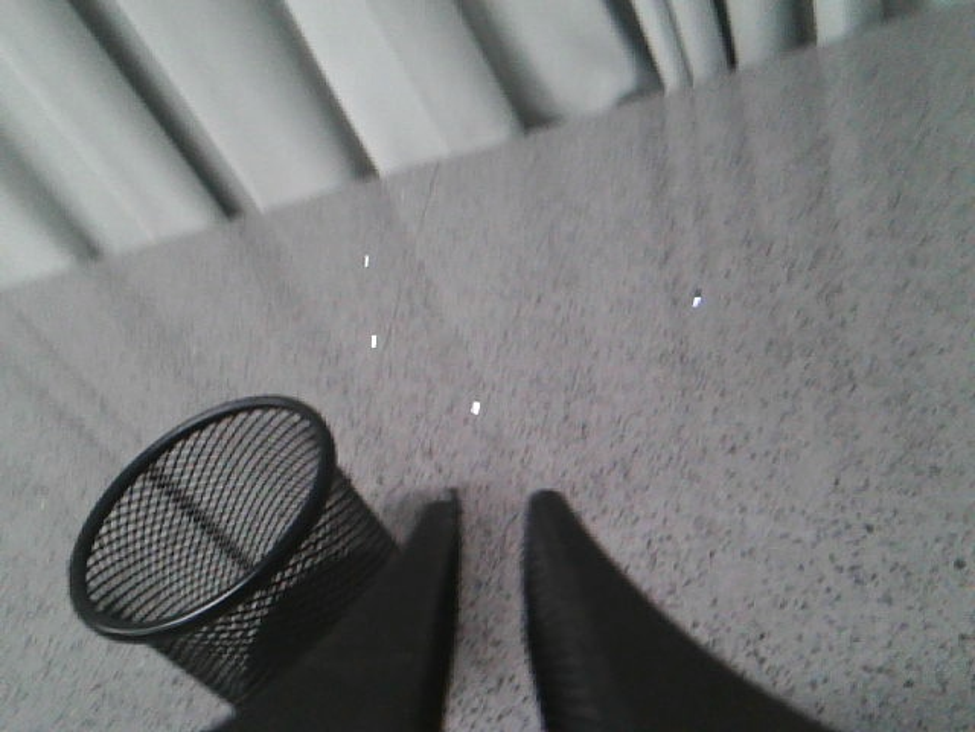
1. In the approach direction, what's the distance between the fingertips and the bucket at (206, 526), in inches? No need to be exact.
Around 6 inches forward.
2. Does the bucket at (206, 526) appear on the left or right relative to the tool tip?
It's left for the bucket at (206, 526).
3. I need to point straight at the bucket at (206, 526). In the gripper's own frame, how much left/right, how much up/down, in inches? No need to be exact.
Shift 4 inches left and 4 inches down.
